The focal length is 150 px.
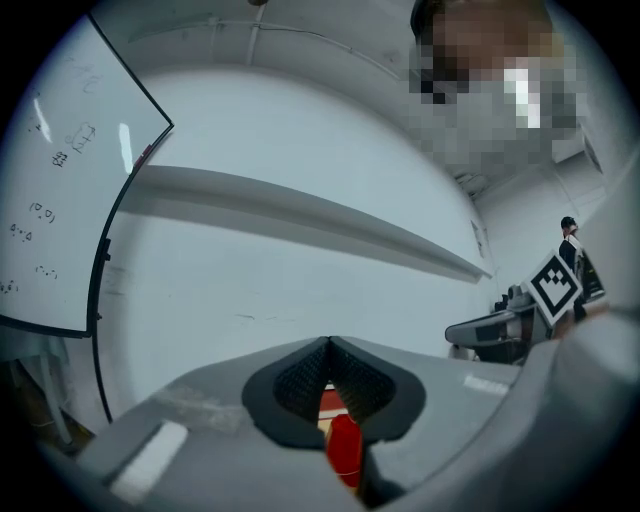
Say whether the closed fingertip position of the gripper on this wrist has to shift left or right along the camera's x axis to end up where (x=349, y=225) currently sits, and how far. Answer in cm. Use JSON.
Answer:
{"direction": "right", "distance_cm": 12.8}

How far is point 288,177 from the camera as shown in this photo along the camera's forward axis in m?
0.551

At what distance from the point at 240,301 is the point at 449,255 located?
4.895ft

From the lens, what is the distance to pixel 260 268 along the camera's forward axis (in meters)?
0.587

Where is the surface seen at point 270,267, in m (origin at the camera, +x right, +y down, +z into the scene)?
(-0.222, 0.031, 0.604)

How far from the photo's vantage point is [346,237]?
79.3 centimetres

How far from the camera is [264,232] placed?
2.059 ft

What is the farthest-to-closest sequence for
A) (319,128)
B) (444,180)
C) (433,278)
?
(444,180)
(433,278)
(319,128)

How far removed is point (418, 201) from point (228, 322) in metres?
1.296

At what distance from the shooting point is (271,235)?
0.637 metres

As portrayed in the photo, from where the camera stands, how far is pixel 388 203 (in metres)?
0.761

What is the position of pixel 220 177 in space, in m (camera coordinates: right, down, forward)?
(-0.397, -0.317, 0.468)

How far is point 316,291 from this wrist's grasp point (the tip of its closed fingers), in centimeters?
55.6

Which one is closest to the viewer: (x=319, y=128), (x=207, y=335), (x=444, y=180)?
(x=207, y=335)

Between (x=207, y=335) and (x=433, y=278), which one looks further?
(x=433, y=278)

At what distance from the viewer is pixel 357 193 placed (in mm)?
679

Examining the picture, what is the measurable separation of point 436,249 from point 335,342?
3.983 ft

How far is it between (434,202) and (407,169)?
0.363 m

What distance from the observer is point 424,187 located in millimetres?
1058

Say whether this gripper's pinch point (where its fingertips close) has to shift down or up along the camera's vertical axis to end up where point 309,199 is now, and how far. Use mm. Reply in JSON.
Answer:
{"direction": "up", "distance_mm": 307}

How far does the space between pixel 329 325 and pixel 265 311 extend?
283mm

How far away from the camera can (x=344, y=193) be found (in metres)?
0.645

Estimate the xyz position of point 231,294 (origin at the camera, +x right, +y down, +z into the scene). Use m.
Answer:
(-0.355, 0.132, 0.518)

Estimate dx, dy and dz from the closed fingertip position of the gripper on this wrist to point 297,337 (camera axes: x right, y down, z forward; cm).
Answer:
(-11.7, 26.5, 46.5)

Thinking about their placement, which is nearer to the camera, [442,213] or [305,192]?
[305,192]

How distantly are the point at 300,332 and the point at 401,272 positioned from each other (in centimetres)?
71.1

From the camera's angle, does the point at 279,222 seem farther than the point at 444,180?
No
